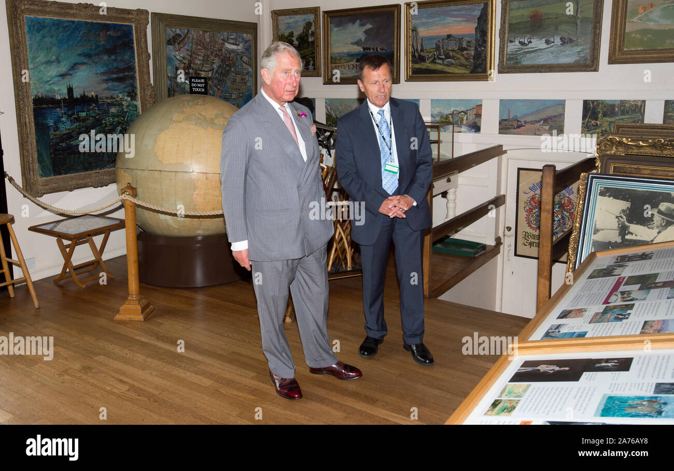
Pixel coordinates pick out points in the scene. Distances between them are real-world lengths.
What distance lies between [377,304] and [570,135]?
3.95 metres

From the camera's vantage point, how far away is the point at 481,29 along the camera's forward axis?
726 cm

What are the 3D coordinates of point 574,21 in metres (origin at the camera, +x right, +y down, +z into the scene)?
(2.66, -2.39, 6.61)

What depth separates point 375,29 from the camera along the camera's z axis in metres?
8.11

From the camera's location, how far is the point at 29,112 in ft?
20.1

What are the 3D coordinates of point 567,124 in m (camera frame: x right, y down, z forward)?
(2.70, -1.29, 6.88)

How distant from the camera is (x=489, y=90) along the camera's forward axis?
24.2 ft

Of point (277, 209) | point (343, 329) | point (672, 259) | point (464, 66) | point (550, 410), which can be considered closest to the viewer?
point (550, 410)

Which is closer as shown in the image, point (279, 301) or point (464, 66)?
point (279, 301)

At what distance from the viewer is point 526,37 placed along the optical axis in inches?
274

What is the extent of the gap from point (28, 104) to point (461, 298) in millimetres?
5414

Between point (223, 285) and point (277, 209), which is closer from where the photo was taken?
point (277, 209)

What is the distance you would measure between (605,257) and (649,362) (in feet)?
5.04

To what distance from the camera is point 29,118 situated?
613 cm

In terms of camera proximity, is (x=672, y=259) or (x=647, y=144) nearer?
(x=672, y=259)

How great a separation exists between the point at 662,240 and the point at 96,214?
5.99 meters

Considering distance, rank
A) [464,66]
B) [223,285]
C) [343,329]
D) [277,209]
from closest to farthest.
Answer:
[277,209] < [343,329] < [223,285] < [464,66]

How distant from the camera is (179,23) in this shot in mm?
7648

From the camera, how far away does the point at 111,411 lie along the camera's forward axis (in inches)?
145

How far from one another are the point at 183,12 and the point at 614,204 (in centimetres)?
620

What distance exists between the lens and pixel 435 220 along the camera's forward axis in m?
8.36

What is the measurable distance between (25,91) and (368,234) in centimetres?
424

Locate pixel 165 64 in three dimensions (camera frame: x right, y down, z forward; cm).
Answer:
(-221, -219, 757)
